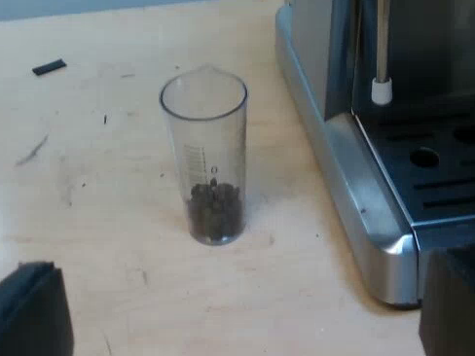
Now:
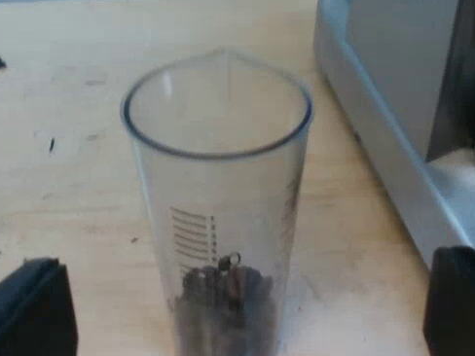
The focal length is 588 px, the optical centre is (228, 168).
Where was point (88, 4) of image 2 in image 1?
[116, 15]
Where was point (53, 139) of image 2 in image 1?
[105, 116]
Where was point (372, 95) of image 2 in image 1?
[302, 83]
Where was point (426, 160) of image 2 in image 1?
[325, 121]
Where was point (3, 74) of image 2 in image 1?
[65, 72]
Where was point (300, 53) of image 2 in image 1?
[268, 49]
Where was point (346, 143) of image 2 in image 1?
[294, 112]
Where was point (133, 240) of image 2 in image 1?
[161, 175]
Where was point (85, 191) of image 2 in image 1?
[129, 147]
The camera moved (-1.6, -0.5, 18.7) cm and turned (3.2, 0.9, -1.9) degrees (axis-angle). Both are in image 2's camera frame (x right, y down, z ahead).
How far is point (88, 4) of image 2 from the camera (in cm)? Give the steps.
In image 1: (116, 15)
Lens distortion: small
Corrected for the turn = (116, 15) rotated by (-3.2, -0.9, 1.9) degrees = (112, 45)
Parallax in y = 45 - 4 = 41 px
Pixels from centre = 45 - 168 = -123 px
Depth = (focal length · move down - pixels from centre · move ahead) / parallax = (588 · (-0.5) - (-123) · 18.7) / 41 = (-294 - (-2300.1)) / 41 = 2006.1 / 41 = 48.9 cm
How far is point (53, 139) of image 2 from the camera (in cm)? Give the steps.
In image 1: (105, 116)
Lens distortion: small
Corrected for the turn = (105, 116) rotated by (-3.2, -0.9, 1.9) degrees = (97, 145)
Parallax in x = 97 - 53 = 44 px
Pixels from centre = 97 - 228 = -131 px
Depth = (focal length · move right - pixels from centre · move ahead) / parallax = (588 · (-1.6) - (-131) · 18.7) / 44 = (-940.8 - (-2449.7)) / 44 = 1508.9 / 44 = 34.3 cm
